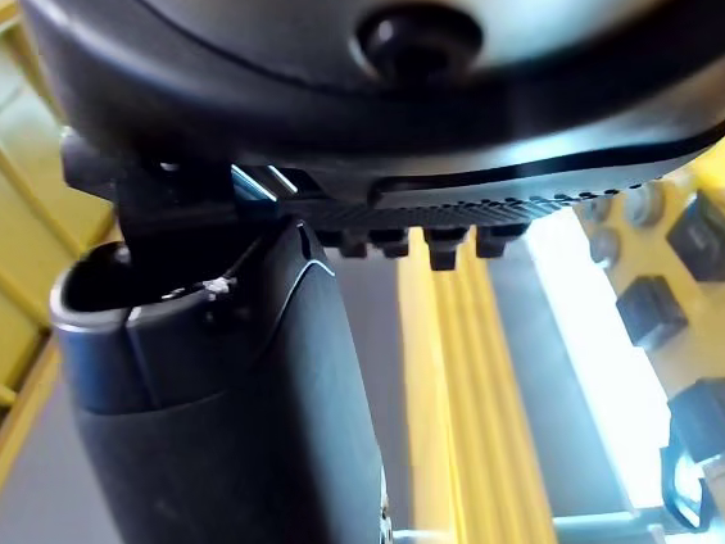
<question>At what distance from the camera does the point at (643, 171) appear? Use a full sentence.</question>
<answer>The image puts the point at (643, 171) at a depth of 63 mm.</answer>
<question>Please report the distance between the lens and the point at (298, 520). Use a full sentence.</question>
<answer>The depth of the point at (298, 520) is 60 mm.</answer>
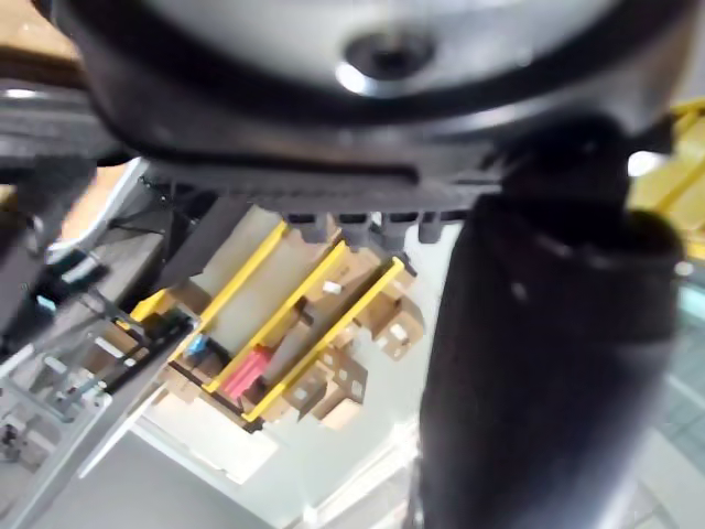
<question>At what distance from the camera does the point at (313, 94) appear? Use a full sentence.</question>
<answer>The image puts the point at (313, 94) at a depth of 43 mm.</answer>
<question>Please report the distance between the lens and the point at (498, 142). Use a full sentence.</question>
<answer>The depth of the point at (498, 142) is 46 mm.</answer>
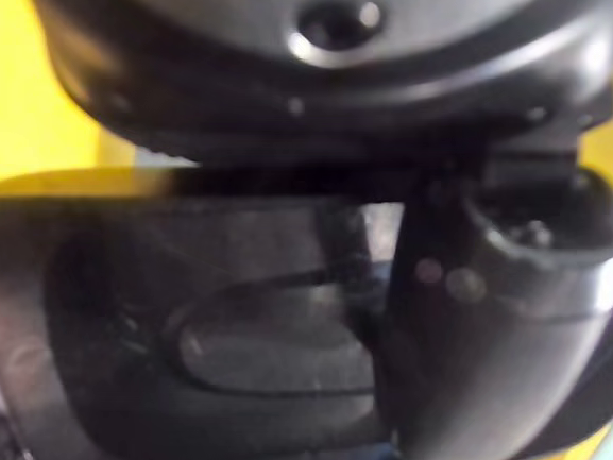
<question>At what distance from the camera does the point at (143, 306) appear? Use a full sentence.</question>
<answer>The image puts the point at (143, 306) at a depth of 100 mm.</answer>
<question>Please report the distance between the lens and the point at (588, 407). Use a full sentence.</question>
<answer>The depth of the point at (588, 407) is 131 mm.</answer>
